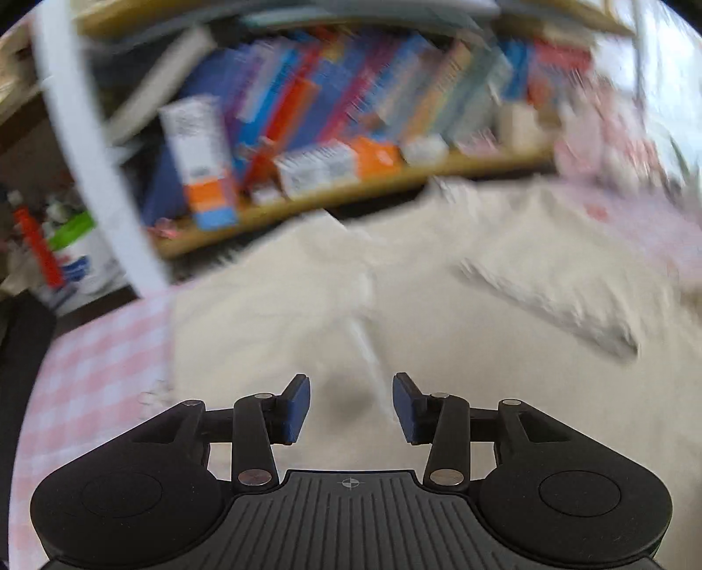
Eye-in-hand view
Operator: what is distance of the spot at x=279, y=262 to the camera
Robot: ~31 cm.
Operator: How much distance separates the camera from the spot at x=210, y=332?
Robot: ~27 cm.
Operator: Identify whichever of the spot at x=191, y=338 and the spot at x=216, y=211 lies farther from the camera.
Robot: The spot at x=216, y=211.
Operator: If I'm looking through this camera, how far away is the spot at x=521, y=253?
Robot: ~27 cm.
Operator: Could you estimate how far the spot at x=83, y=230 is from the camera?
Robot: ~32 cm.
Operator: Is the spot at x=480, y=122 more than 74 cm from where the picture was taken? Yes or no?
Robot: No.
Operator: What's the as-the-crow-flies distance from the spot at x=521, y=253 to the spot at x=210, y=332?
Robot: ~29 cm.
